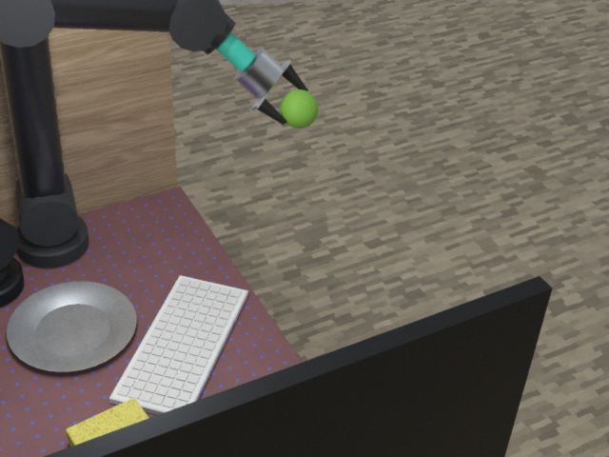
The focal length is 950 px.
camera to the keyboard at [181, 346] distance pls
No need to be exact. -> From the viewpoint of this photo, the keyboard at [181, 346] is 1.6 meters away.
Please identify which of point [219, 227] and the plate at [71, 326] is nearest the camera. -> From the camera's viewpoint, the closer of point [219, 227] and the plate at [71, 326] is the plate at [71, 326].
At what distance from the camera does point [63, 120] appear? No need to be exact. -> Point [63, 120] has a depth from the camera of 1.8 meters.
How far from the camera would you say point [3, 238] is? No need to be exact. -> Point [3, 238] is at a depth of 1.6 meters.
How far from the camera would you say point [212, 304] is? No need to be exact. -> Point [212, 304] has a depth from the camera of 1.7 meters.
Depth of point [23, 105] from the viewer? No need to be exact. -> The distance between the lens and point [23, 105] is 1.5 meters.
Tell me the distance from the camera to point [507, 226]. No need to be exact. -> Relative to the camera, point [507, 226] sits at a depth of 3.4 meters.
Estimate how far from the lens point [186, 61] is. No need to be exact. -> Looking through the camera, point [186, 61] is about 4.2 meters away.
